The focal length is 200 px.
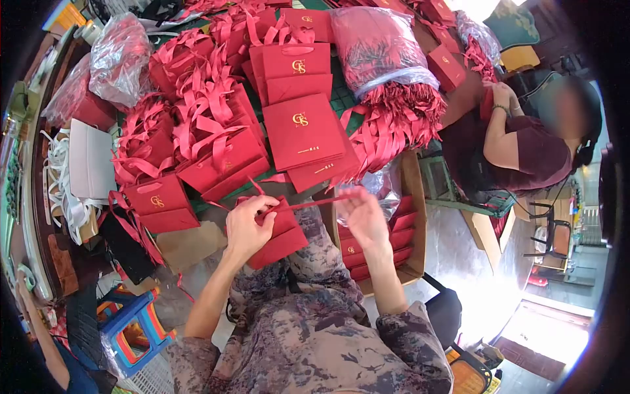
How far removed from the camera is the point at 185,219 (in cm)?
36.0

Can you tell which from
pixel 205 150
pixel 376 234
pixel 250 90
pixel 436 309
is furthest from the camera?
pixel 436 309

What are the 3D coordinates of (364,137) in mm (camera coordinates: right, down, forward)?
(129, -127, 422)

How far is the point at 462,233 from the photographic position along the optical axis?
1034 millimetres

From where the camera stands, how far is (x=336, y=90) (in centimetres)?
43.3

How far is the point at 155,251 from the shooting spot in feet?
1.22

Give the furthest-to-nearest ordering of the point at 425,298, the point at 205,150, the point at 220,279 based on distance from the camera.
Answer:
1. the point at 425,298
2. the point at 220,279
3. the point at 205,150

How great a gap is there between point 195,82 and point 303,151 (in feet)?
0.87

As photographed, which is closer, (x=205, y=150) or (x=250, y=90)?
(x=205, y=150)

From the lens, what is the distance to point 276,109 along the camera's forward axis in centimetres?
38.9

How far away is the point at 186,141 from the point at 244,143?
96 millimetres

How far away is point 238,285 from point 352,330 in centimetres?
32.7

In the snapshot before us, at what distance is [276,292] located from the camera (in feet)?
1.53

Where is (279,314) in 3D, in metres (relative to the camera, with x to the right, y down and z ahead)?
(-0.048, 0.211, 0.313)

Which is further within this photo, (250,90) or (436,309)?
(436,309)

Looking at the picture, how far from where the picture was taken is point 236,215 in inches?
12.84

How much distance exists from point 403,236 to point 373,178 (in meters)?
0.30

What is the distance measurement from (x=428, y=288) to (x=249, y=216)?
1236 mm

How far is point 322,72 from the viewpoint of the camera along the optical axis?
0.37m

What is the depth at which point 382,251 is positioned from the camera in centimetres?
34.7

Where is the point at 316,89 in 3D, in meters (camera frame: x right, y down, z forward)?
(0.022, -0.224, 0.385)

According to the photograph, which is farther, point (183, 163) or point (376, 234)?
point (376, 234)

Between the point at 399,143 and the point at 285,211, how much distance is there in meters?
0.32
